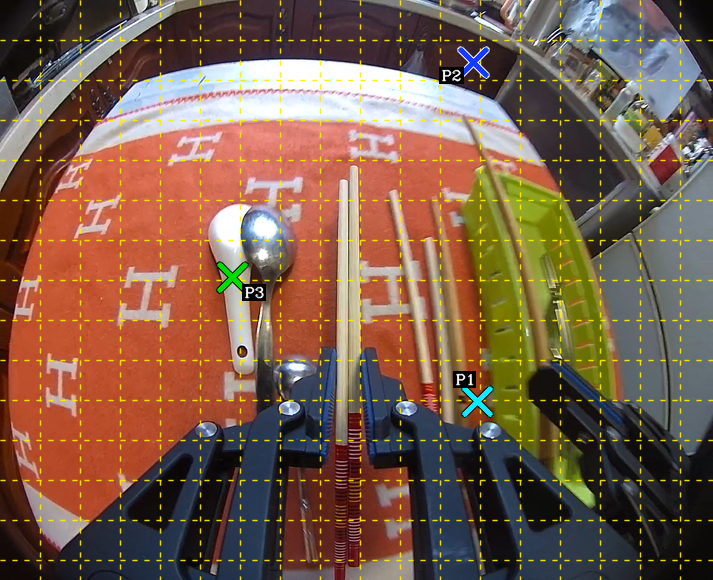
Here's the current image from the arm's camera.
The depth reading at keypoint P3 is 15.6 cm.
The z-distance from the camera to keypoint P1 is 16.4 cm.
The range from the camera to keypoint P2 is 64.1 cm.
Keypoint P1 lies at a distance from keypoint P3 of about 18.3 cm.
